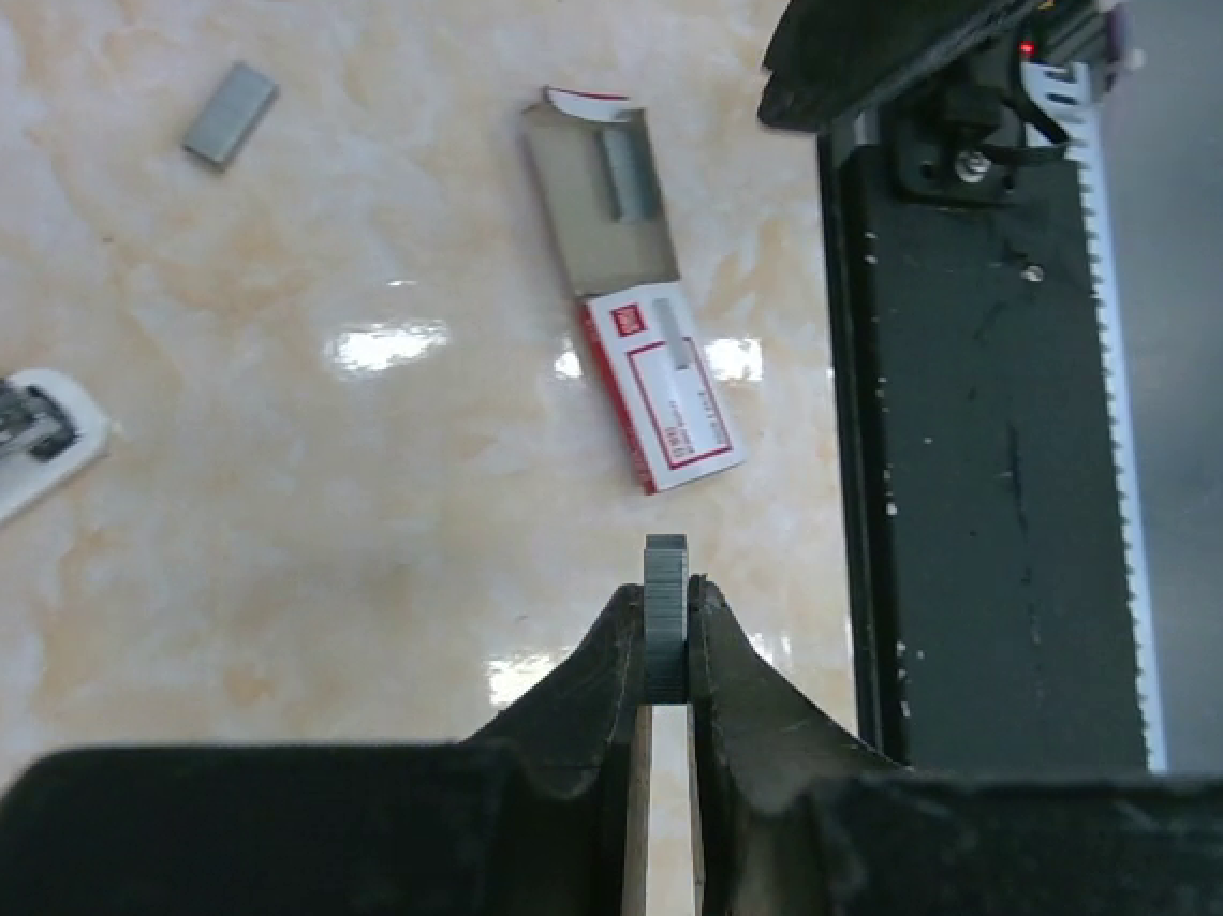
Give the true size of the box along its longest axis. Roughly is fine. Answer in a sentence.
It's about 15 centimetres long.
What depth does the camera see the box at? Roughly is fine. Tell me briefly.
Depth: 31 centimetres.
